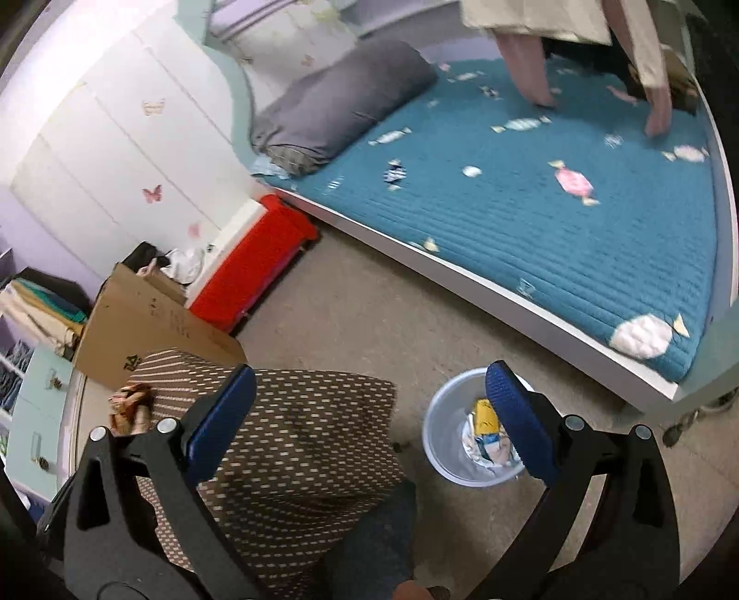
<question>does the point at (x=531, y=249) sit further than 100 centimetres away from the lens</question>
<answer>no</answer>
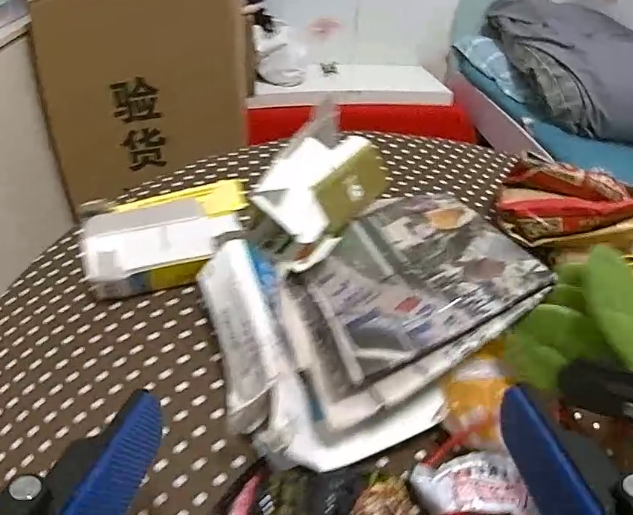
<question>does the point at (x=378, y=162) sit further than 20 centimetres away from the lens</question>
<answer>yes</answer>
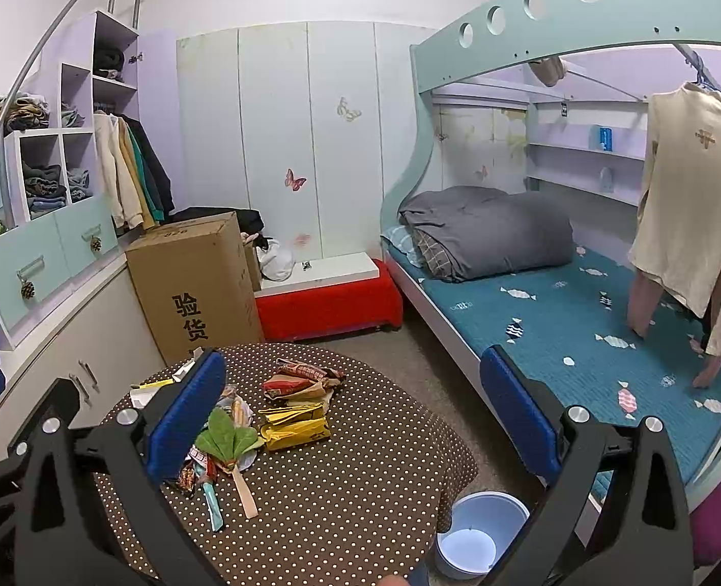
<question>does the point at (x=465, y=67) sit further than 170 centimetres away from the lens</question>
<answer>no</answer>
